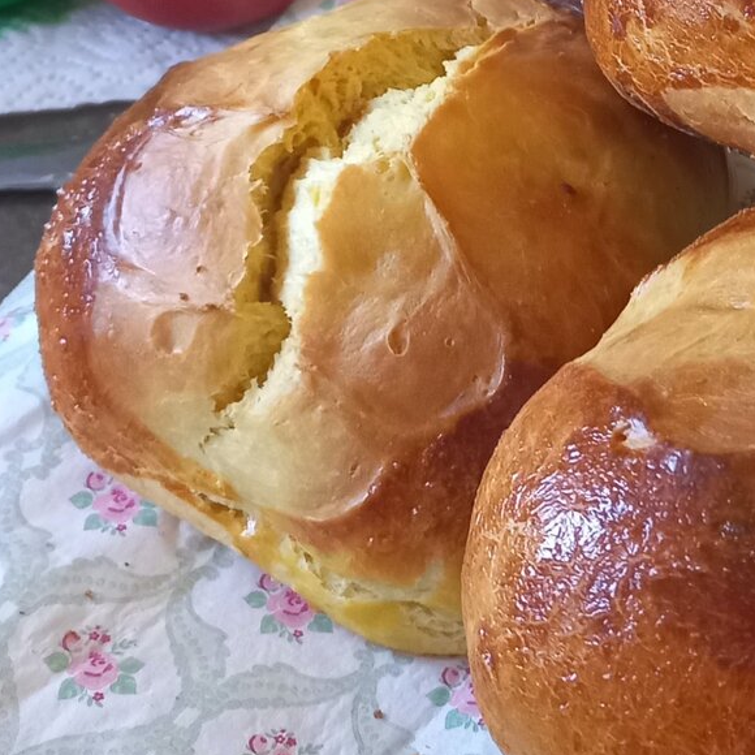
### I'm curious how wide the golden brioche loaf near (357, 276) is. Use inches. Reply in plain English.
About 4.8 inches across.

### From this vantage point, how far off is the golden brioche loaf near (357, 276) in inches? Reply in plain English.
The depth is 14.4 inches.

